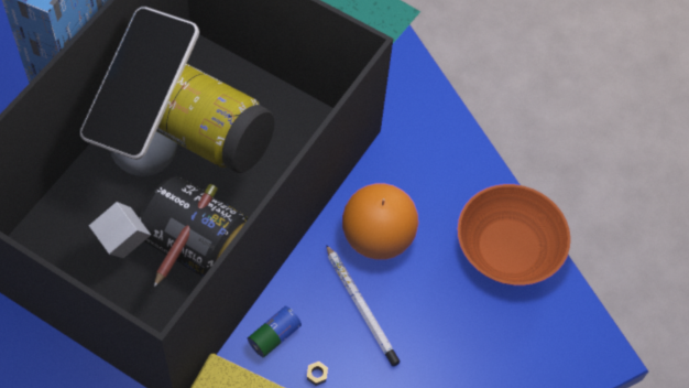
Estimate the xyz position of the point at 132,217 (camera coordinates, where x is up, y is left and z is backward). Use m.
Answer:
(-0.023, 0.207, -1.132)

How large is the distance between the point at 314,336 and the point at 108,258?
0.228 metres

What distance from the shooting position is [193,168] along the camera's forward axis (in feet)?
4.103

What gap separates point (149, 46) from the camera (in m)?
1.137

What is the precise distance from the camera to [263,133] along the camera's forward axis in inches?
44.83

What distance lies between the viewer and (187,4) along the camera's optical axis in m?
1.301

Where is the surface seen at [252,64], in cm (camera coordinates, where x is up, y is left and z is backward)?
(14.7, 10.5, -132.1)

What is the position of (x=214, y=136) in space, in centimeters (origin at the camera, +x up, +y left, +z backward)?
(5.5, 12.5, -110.6)

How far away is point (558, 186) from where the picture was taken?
78.66 inches

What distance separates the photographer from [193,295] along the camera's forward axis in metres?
0.995

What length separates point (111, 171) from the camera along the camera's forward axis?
1.244 m

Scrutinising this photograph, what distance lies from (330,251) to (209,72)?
0.871 ft

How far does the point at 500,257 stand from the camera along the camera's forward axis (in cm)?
121.4

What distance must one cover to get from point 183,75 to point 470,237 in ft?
1.118

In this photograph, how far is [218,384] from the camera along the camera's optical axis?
3.603ft
